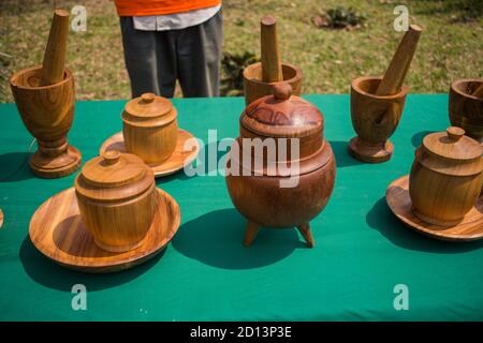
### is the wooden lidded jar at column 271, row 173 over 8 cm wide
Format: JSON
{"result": true}

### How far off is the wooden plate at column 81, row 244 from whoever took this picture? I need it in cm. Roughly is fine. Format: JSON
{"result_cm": 119}

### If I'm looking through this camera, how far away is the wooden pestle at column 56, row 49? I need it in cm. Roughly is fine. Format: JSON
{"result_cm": 129}

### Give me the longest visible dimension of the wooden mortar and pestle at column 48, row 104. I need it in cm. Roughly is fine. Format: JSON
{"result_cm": 29}

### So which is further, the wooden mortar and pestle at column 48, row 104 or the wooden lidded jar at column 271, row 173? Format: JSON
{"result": "wooden mortar and pestle"}

